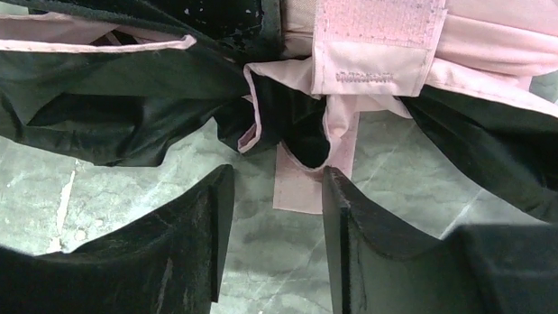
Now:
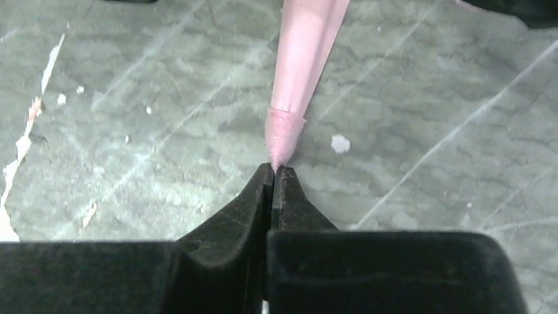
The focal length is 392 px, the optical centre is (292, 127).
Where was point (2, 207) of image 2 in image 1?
out of view
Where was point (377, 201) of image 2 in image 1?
hidden
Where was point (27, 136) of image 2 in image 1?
hidden
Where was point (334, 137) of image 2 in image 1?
hidden
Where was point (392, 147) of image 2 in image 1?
hidden
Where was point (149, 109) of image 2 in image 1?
hidden
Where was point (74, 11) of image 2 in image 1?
hidden
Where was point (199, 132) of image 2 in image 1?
hidden
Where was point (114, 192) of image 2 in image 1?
out of view
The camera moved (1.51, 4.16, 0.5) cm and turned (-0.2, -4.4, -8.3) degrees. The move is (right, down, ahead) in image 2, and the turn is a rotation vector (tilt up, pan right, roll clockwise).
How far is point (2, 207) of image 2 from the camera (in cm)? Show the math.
Same point in image 1: out of view, so can't triangulate
Depth ≈ 16.1 cm
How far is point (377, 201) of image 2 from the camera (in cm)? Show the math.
Same point in image 1: hidden, so can't triangulate
Depth ≈ 15.2 cm
